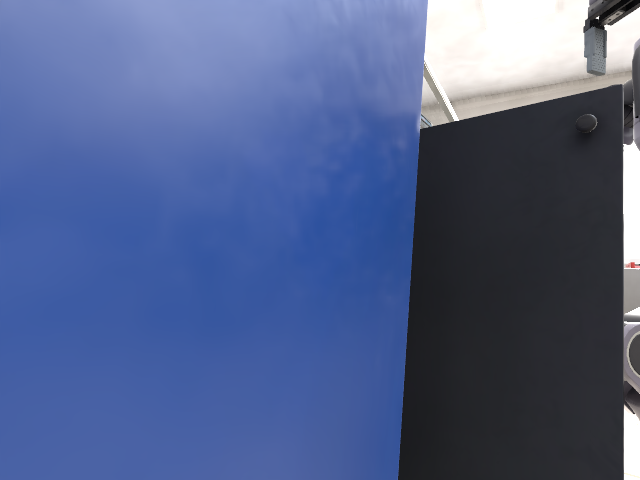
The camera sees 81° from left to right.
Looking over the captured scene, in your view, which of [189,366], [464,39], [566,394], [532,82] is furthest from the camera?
[532,82]

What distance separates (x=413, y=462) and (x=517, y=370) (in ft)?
0.708

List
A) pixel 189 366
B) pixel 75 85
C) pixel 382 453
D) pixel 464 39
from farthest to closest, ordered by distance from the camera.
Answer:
pixel 464 39
pixel 382 453
pixel 189 366
pixel 75 85

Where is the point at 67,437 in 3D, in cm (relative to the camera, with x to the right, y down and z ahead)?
(-6.9, 5.4, 10.1)

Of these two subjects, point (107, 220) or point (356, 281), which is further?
point (356, 281)

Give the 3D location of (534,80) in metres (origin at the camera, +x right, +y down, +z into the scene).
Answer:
(2.706, -2.012, 4.709)

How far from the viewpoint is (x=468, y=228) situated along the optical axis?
0.561 metres

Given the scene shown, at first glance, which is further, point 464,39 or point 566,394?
point 464,39

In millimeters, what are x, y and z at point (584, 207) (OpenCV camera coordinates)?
(332, -41, 468)

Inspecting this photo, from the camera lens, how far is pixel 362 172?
0.255 meters

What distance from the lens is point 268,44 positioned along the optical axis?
0.169 metres

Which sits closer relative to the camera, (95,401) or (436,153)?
(95,401)

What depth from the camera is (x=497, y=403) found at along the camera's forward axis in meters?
0.501

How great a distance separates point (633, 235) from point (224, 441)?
527.2 centimetres

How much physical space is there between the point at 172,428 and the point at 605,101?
584 millimetres

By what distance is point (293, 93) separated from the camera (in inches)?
7.33

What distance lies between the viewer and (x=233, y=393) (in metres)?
0.154

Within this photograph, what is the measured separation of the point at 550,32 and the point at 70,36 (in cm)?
493.9

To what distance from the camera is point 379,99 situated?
0.277 metres

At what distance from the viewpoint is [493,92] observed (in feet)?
16.630

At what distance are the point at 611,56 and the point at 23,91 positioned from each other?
5584 mm

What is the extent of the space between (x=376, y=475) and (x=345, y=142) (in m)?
0.247

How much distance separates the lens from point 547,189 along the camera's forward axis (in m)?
0.498
